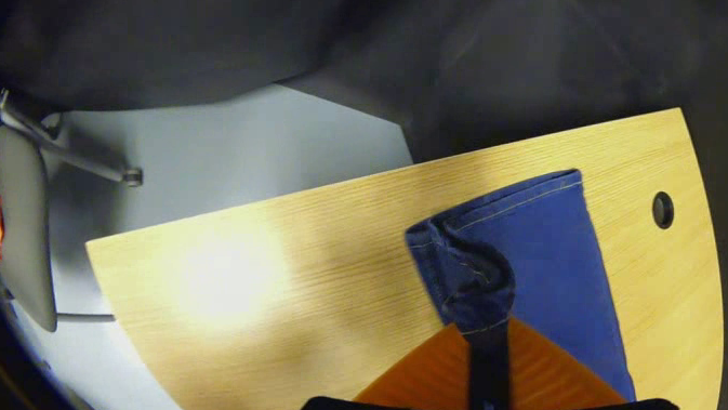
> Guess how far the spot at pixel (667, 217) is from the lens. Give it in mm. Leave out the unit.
336
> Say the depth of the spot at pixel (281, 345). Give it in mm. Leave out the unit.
258
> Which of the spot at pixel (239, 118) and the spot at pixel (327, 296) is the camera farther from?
spot at pixel (239, 118)
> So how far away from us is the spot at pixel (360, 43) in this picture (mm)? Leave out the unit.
682
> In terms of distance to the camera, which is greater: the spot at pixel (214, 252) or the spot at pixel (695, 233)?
spot at pixel (695, 233)
